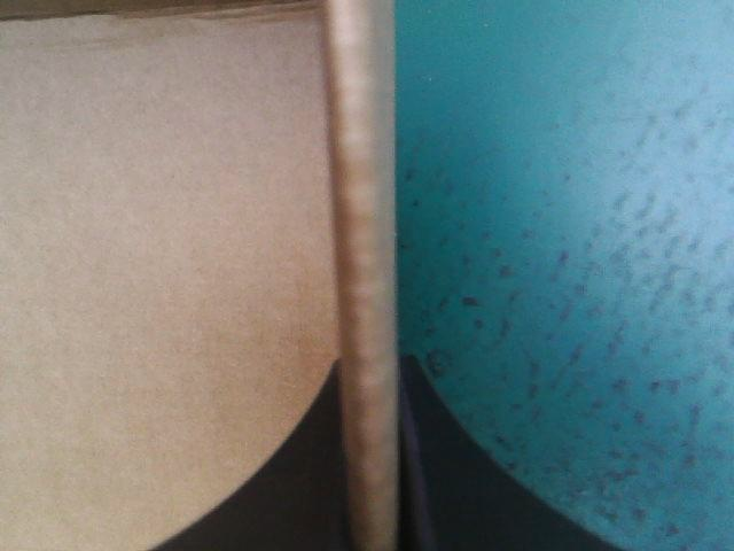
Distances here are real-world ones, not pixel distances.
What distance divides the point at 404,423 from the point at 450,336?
112mm

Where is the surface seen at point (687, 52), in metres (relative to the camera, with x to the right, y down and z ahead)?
(0.100, -0.061, 0.177)

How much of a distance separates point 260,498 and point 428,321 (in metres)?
0.14

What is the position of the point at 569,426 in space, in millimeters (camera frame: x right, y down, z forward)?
(64, 56, 180)

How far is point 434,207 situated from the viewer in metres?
0.21

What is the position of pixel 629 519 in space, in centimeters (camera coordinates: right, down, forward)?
(7.8, 8.0, 17.0)

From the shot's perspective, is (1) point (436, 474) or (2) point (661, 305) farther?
(2) point (661, 305)

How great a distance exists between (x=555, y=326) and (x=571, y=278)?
0.054 feet

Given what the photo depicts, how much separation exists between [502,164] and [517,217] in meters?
0.02

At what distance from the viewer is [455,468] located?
7.7cm

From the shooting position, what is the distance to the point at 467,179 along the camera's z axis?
0.20 meters

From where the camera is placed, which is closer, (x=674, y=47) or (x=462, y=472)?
(x=462, y=472)

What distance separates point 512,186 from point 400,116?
0.05m

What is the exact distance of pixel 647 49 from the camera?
0.599ft

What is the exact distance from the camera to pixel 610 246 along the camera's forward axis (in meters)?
0.18

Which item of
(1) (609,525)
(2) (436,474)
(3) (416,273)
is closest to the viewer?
(2) (436,474)

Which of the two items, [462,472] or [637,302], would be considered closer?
[462,472]

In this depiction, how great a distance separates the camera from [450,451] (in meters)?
0.08

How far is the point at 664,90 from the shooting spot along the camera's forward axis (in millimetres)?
179

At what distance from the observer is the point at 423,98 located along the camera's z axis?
215 mm

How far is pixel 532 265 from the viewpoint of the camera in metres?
0.19

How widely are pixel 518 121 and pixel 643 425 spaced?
10.5cm

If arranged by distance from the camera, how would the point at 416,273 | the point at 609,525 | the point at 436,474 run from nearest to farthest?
the point at 436,474 → the point at 609,525 → the point at 416,273
